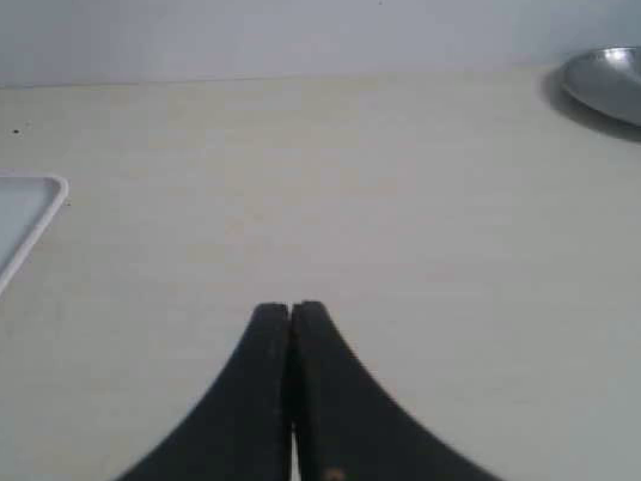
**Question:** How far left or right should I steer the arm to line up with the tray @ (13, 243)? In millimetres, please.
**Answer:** 197 mm to the left.

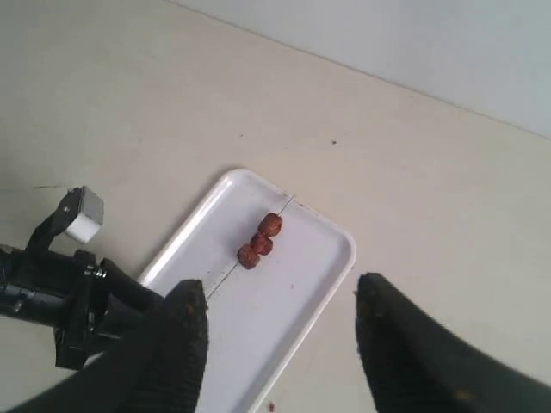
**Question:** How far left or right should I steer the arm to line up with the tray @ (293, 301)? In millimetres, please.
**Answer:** 23 mm to the right.

